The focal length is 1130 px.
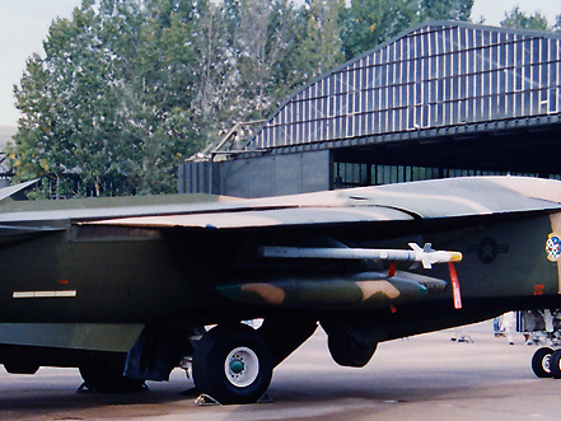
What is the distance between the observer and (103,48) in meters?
58.9

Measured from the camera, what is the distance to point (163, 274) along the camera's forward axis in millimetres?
12861

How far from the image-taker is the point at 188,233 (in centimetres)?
1288

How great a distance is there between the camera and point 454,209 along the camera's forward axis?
14.1m

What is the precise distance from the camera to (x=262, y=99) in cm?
6199

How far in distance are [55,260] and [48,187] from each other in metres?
45.9

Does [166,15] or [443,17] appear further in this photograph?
[443,17]

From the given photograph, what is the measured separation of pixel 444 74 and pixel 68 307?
84.2 ft

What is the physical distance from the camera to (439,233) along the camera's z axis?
14711 mm

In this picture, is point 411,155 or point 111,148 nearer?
point 411,155

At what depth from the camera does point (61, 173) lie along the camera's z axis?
5606 centimetres

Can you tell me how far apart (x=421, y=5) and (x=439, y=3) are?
4.54ft

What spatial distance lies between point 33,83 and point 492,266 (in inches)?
1778

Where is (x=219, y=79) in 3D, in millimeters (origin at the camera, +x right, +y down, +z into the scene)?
(-3361, -7184, 61860)

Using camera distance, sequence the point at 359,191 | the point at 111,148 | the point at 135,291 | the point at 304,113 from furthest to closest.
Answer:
the point at 111,148
the point at 304,113
the point at 359,191
the point at 135,291

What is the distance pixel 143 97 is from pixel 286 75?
9614mm

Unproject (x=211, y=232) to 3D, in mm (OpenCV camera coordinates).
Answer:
(-785, 246, 12838)

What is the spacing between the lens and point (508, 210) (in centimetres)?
1461

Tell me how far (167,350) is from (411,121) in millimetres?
24873

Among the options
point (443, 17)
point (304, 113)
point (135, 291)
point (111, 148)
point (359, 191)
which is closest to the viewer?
point (135, 291)

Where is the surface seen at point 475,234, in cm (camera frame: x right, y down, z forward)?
(250, 31, 1486)

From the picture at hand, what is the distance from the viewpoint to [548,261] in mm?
15263

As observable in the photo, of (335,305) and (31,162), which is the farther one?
(31,162)
